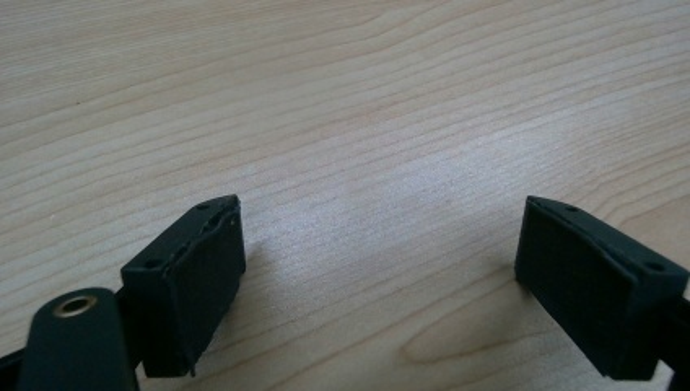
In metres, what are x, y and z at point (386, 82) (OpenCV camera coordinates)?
(0.016, -0.045, 0.139)

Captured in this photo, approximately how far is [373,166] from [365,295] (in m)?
0.043

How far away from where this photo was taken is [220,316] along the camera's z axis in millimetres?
78

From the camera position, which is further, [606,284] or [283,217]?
[283,217]

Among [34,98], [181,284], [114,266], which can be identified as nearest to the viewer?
[181,284]

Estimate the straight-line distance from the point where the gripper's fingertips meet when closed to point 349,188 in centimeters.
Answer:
1.3

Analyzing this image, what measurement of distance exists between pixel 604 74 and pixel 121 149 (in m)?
0.188

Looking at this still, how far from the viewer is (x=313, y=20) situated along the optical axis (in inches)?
6.18

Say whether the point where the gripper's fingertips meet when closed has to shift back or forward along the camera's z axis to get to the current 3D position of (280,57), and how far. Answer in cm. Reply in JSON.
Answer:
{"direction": "forward", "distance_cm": 3.2}

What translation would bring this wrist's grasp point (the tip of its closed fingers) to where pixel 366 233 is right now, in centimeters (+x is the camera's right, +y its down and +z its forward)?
(-0.3, 0.4, -0.4)

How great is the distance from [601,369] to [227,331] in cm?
8.7

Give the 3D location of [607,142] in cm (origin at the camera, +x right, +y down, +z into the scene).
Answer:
(9.4, -1.9, 12.5)

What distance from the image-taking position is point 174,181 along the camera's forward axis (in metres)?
0.118

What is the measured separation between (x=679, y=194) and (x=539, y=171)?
0.045 m

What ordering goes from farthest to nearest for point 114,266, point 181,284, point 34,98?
point 34,98 → point 114,266 → point 181,284

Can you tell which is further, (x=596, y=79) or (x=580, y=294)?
(x=596, y=79)

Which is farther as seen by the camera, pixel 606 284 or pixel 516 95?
pixel 516 95

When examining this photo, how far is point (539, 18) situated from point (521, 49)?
2.4 cm

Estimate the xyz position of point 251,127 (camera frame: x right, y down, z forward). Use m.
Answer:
(-0.034, -0.025, 0.129)

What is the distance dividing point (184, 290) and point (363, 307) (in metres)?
0.051

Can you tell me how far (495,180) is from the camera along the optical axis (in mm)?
118

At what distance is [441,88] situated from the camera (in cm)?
13.7

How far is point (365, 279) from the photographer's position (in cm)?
10.3

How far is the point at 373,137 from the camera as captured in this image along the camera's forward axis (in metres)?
0.126

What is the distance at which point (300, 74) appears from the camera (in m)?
0.141

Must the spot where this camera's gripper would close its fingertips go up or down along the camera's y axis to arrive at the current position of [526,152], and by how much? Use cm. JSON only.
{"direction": "up", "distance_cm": 2.3}

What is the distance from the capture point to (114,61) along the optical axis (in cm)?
14.5
